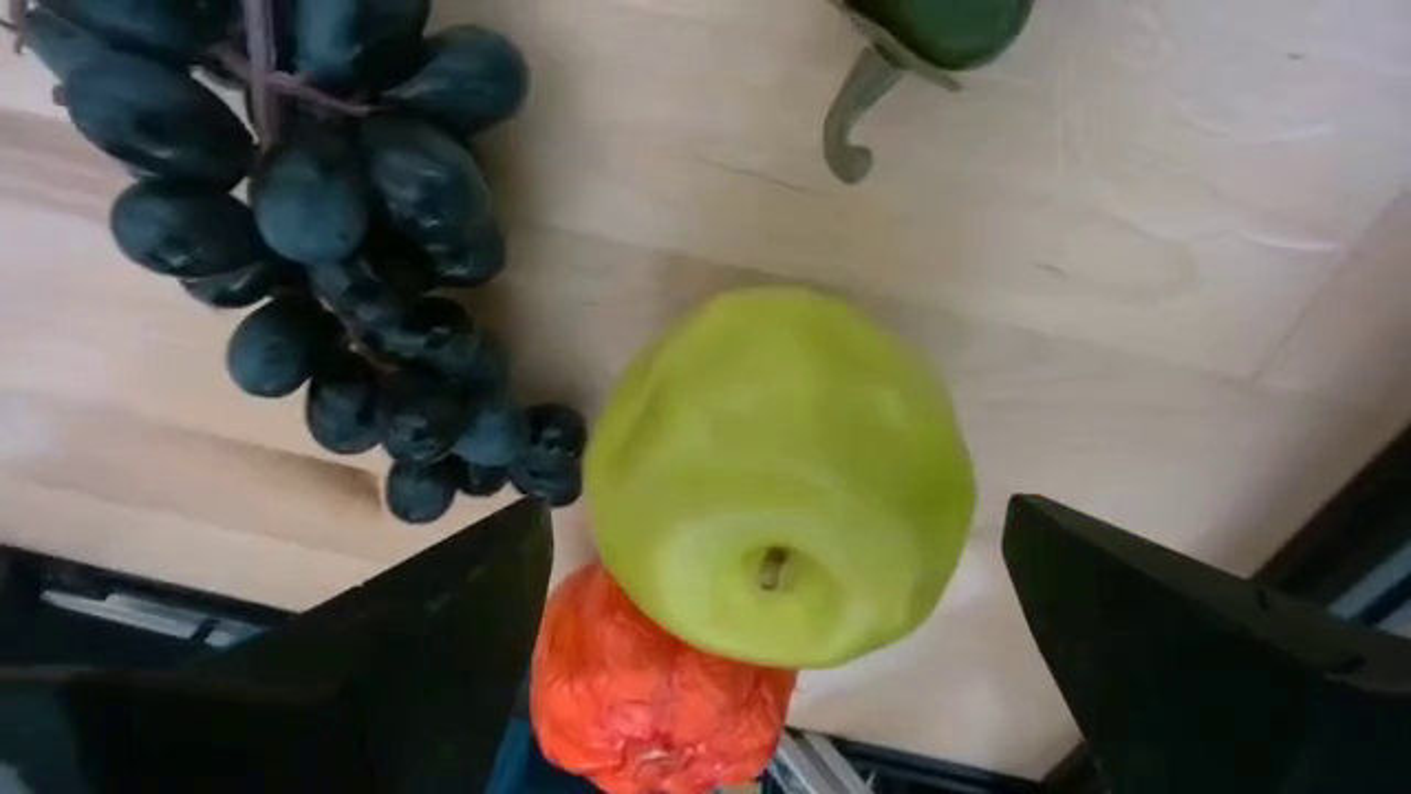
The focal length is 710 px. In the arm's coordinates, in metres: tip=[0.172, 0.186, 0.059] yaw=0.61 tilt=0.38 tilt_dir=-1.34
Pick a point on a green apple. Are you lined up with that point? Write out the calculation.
Green apple: pixel (777, 473)
Spot straight below the gripper: (780, 493)
Gap right in the picture ≈ 0.000 m
Gap up in the picture ≈ 0.001 m
Picture right, in the arm's axes = (cos(yaw), sin(yaw)) = (cos(0.61), sin(0.61)) = (0.820, 0.573)
Picture up, in the arm's axes = (-sin(yaw), cos(yaw)) = (-0.573, 0.820)
Move = gap right × picture right + gap up × picture up = 0.000 × (0.820, 0.573) + 0.001 × (-0.573, 0.820) = (-0.001, 0.001) m
Goal = tip + move = (0.172, 0.186) + (-0.001, 0.001) = (0.171, 0.187) m
Distance to move = √((-0.001)² + 0.001²) = 0.001 m
Lined up (within 0.02 m)? 0.001 < 0.02, so yes
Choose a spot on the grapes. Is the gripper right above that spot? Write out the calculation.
Grapes: pixel (334, 201)
Spot straight below the gripper: (780, 493)
Gap right in the picture ≈ -0.074 m
Gap up in the picture ≈ 0.036 m
Picture right, in the arm's axes = (cos(yaw), sin(yaw)) = (cos(0.61), sin(0.61)) = (0.820, 0.573)
Picture up, in the arm's axes = (-sin(yaw), cos(yaw)) = (-0.573, 0.820)
Move = gap right × picture right + gap up × picture up = -0.074 × (0.820, 0.573) + 0.036 × (-0.573, 0.820) = (-0.081, -0.013) m
Goal = tip + move = (0.172, 0.186) + (-0.081, -0.013) = (0.091, 0.173) m
Distance to move = √((-0.081)² + (-0.013)²) = 0.082 m
Lined up (within 0.02 m)? 0.082 ≥ 0.02, so no
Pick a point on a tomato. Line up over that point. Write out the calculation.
Tomato: pixel (664, 695)
Spot straight below the gripper: (780, 493)
Gap right in the picture ≈ -0.023 m
Gap up in the picture ≈ -0.089 m
Picture right, in the arm's axes = (cos(yaw), sin(yaw)) = (cos(0.61), sin(0.61)) = (0.820, 0.573)
Picture up, in the arm's axes = (-sin(yaw), cos(yaw)) = (-0.573, 0.820)
Move = gap right × picture right + gap up × picture up = -0.023 × (0.820, 0.573) + (-0.089) × (-0.573, 0.820) = (0.032, -0.086) m
Goal = tip + move = (0.172, 0.186) + (0.032, -0.086) = (0.204, 0.100) m
Distance to move = √(0.032² + (-0.086)²) = 0.092 m
Already lined up (within 0.02 m)? 0.092 ≥ 0.02, so no
